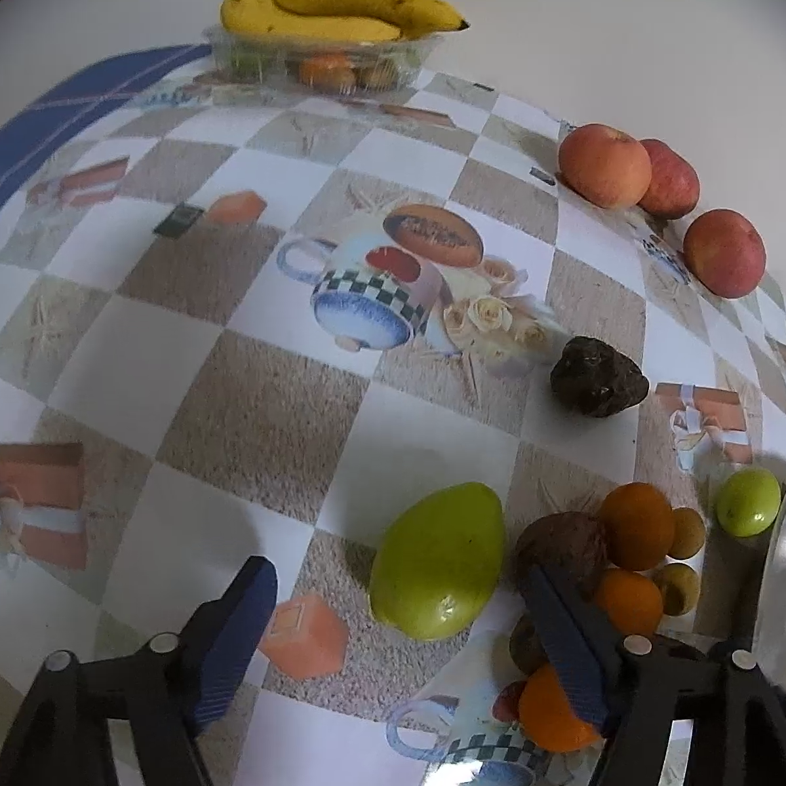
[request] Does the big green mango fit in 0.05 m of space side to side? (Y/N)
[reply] Y
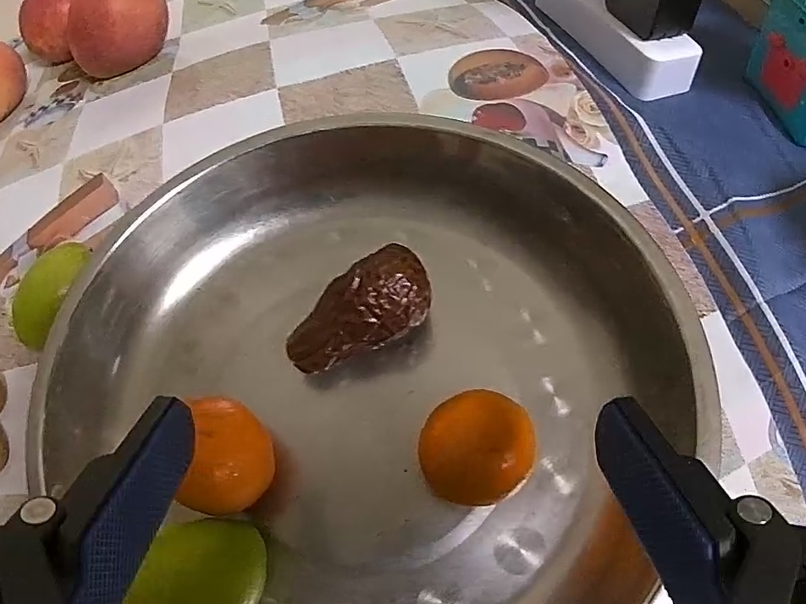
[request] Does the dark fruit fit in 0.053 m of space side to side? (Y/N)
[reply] Y
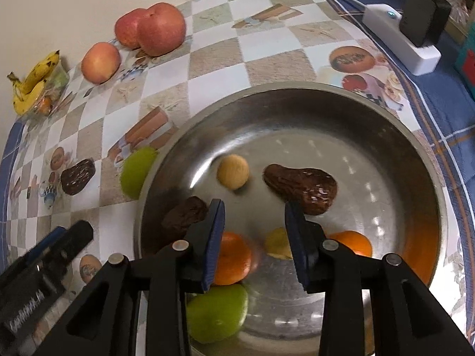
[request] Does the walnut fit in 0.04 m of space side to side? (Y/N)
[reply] Y
